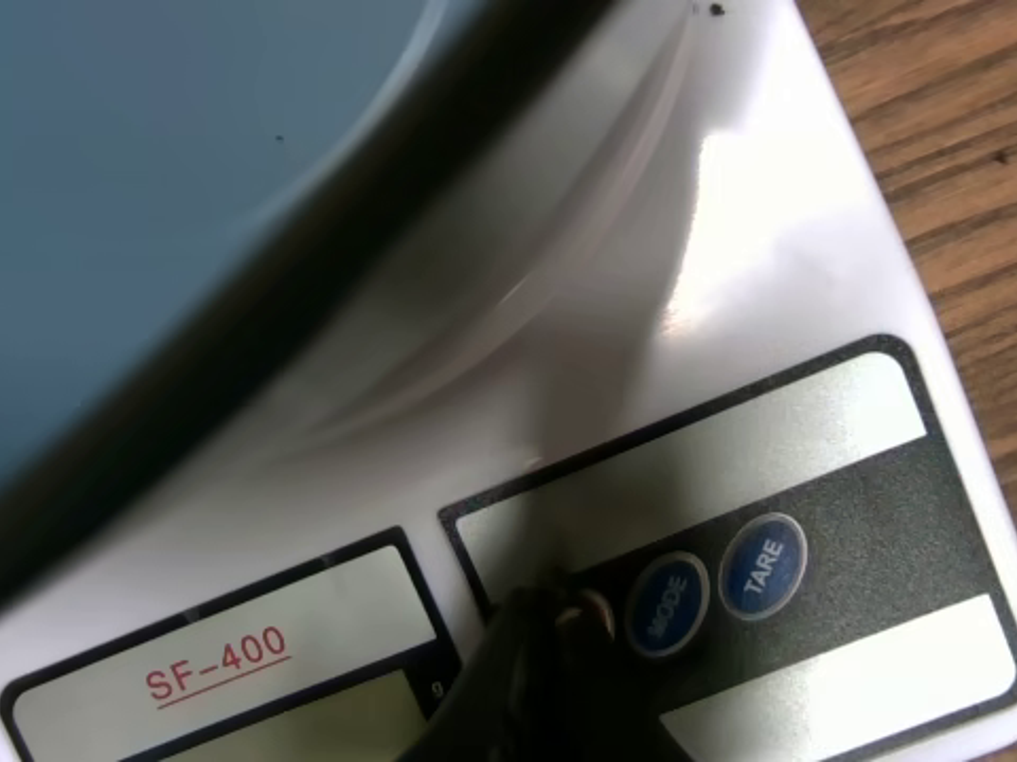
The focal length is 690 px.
(1) After a horizontal flip of this frame, like a selfie preview, where would the MODE button seen at (666, 604) appear: right or left?
Solution: Left
(2) If you counted objects on each side of the photo's vertical midline, which side's count, left or right, would leave out the TARE button seen at (765, 566)?
Solution: Left
